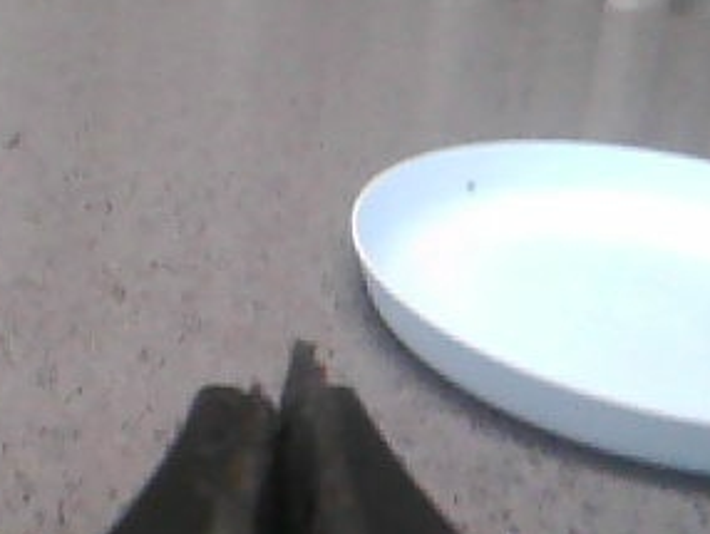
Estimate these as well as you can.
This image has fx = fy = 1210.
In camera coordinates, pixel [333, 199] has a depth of 43 cm.
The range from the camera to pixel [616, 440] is 29 cm.
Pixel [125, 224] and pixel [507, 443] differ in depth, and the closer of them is pixel [507, 443].
